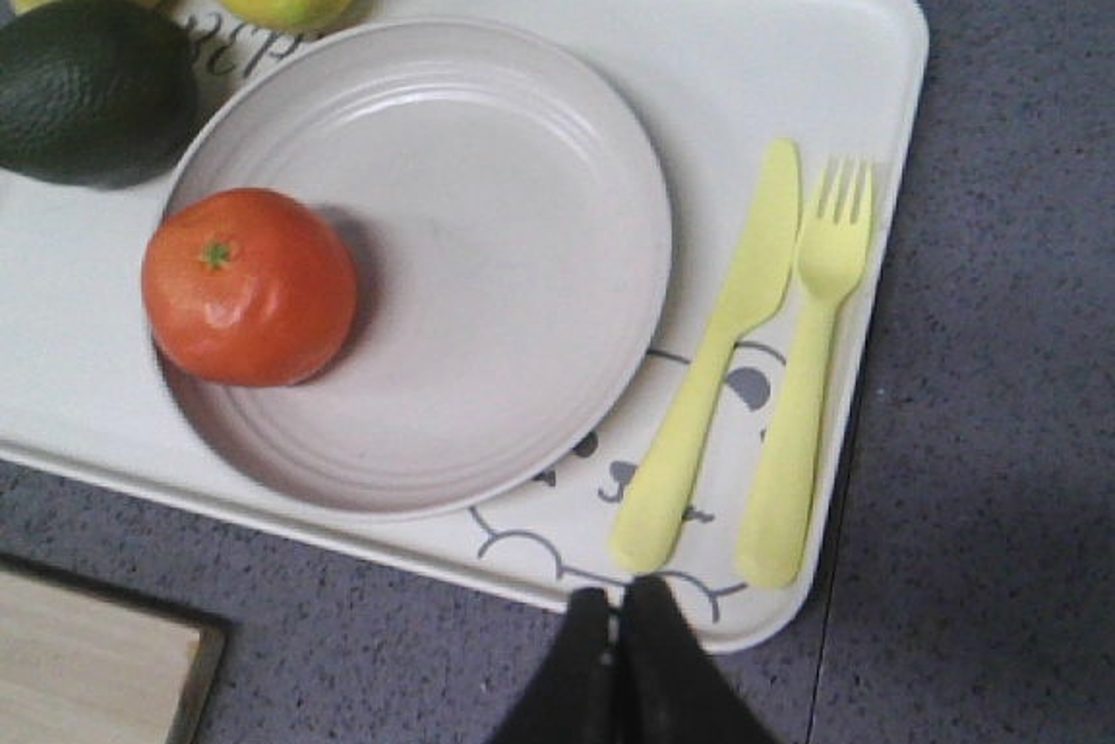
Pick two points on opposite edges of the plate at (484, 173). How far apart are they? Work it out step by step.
Real span: about 20.0 cm
Edges: (411, 516), (423, 20)
Apparent span = sqrt((423 - 411)^2 + (516 - 20)^2) = 496 px
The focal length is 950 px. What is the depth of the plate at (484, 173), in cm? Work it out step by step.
Distance from the camera = focal length * real span / apparent span = 950 * 20.0 / 496 = 38.3 cm
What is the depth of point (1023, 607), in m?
0.315
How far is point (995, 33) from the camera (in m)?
0.374
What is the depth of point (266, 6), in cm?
37.2
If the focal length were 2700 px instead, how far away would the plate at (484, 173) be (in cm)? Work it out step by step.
Distance from the camera = focal length * real span / apparent span = 2700 * 20.0 / 496 = 108.9 cm
